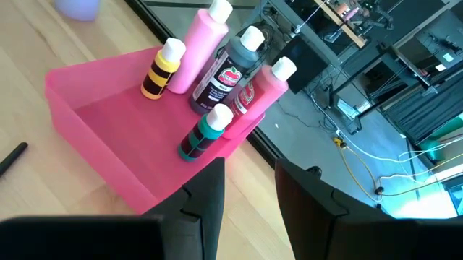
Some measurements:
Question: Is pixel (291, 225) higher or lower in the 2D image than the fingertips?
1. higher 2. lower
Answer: 2

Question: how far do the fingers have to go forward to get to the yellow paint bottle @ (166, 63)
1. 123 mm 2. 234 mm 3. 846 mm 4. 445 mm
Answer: 2

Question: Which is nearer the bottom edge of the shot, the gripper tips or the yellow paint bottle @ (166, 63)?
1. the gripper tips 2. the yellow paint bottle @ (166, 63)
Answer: 1

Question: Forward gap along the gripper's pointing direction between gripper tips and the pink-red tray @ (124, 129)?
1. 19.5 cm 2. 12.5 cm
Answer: 1

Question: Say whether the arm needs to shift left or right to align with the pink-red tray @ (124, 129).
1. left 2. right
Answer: 1

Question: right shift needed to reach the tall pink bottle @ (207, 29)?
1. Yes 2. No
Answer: 2

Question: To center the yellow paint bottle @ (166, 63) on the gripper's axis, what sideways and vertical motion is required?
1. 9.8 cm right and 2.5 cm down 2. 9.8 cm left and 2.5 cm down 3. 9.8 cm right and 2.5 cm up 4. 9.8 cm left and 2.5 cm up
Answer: 4

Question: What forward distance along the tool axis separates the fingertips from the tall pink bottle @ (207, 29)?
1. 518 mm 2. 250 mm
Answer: 2

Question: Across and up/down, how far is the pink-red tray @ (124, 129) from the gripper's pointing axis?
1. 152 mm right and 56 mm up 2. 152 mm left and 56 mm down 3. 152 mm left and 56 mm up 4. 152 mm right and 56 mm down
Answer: 2

